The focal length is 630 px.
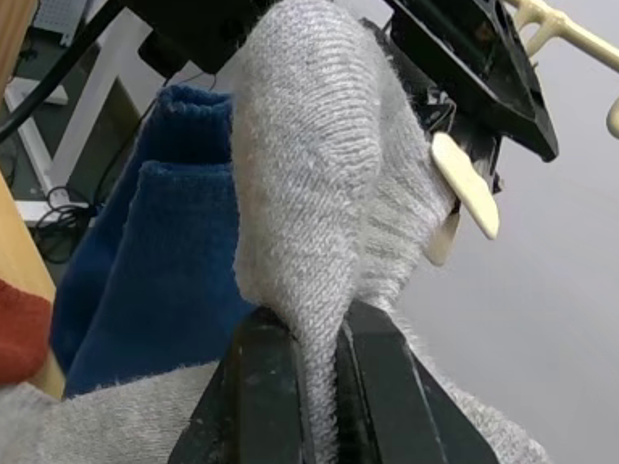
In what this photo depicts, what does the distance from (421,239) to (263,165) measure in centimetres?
3.6

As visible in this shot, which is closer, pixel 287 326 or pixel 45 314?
pixel 287 326

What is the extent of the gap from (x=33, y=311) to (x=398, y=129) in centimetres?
25.9

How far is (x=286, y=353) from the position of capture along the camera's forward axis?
7.7 cm

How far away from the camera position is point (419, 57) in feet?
0.408

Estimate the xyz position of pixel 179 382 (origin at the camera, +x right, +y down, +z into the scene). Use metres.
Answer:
(-0.022, 0.025, 0.104)

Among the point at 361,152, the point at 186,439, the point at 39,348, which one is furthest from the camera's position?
the point at 39,348

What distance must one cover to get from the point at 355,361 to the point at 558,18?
0.440 feet

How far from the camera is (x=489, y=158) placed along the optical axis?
135 mm

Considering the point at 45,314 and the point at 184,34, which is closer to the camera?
the point at 184,34

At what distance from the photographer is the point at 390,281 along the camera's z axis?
0.346ft

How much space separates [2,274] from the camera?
12.84 inches

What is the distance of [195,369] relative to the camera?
105 millimetres

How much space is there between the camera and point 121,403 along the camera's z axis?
10.4 cm

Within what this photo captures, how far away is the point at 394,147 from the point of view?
10.8cm

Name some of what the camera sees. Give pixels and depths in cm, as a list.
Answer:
- grey sock (315,140): 8.8 cm

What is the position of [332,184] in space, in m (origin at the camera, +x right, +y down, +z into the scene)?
(0.003, -0.006, 0.087)

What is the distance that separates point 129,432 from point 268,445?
0.045m
